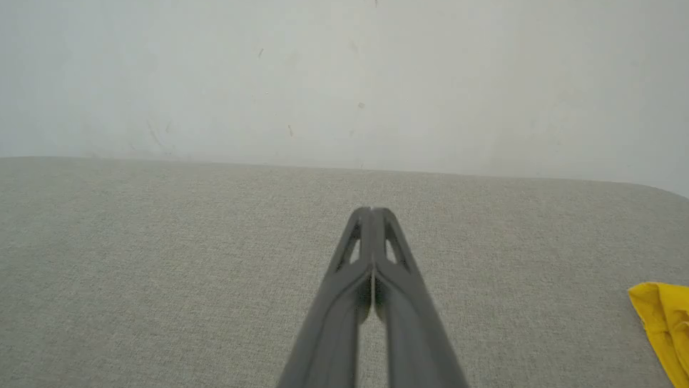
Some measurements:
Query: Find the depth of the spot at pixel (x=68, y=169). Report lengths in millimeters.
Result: About 512 millimeters.
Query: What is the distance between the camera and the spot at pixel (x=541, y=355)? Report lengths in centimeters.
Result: About 21.7 centimeters.
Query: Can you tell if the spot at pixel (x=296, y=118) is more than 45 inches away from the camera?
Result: Nope.
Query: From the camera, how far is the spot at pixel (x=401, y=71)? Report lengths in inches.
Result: About 19.9 inches.
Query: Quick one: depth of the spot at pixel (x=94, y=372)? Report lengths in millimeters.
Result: About 232 millimeters.
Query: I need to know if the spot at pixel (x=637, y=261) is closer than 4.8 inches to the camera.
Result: Nope.
